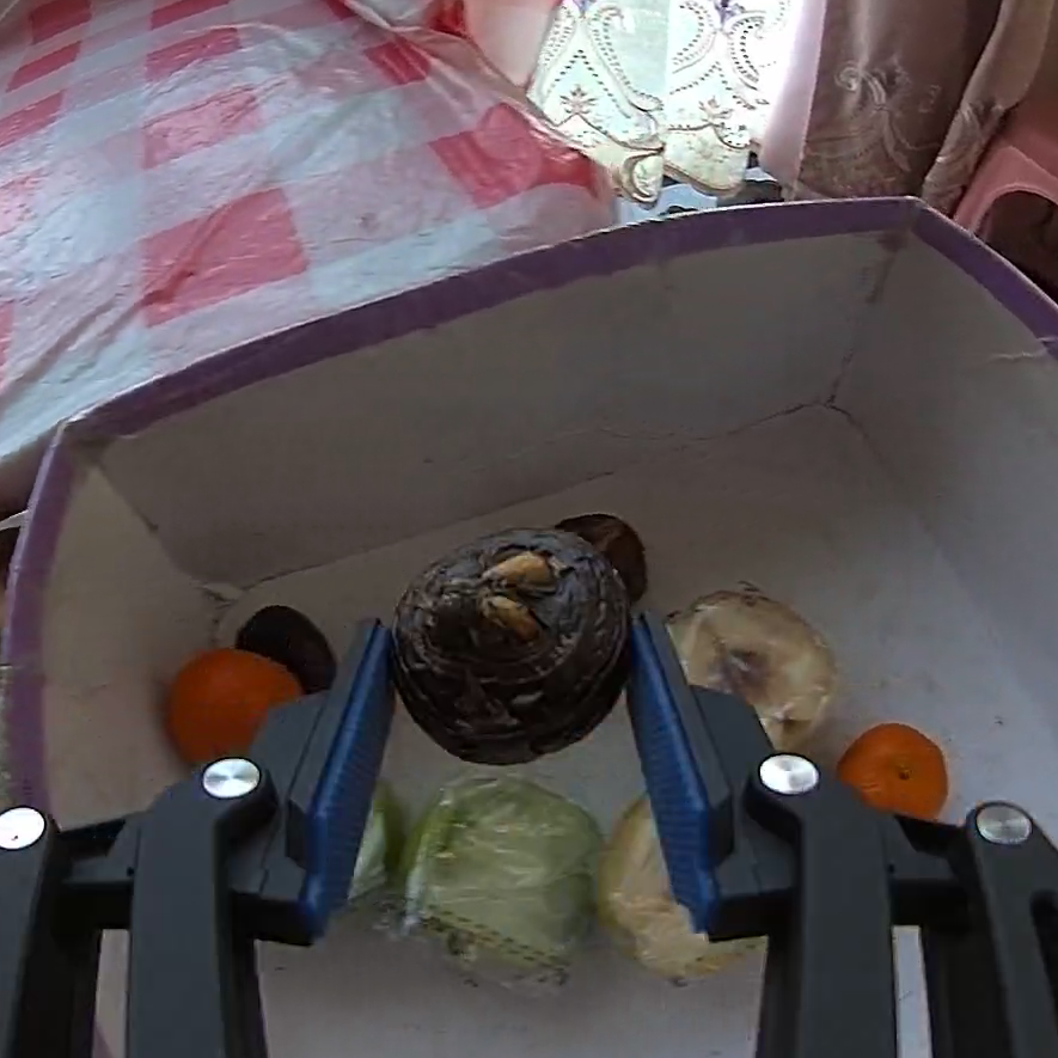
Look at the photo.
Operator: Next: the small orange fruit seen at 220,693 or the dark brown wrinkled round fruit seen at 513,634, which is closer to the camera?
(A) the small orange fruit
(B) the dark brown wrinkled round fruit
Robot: (B) the dark brown wrinkled round fruit
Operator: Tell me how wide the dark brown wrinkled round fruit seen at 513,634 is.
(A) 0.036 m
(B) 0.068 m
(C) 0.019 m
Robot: (A) 0.036 m
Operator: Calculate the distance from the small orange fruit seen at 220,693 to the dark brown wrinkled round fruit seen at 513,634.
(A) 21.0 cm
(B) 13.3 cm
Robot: (B) 13.3 cm
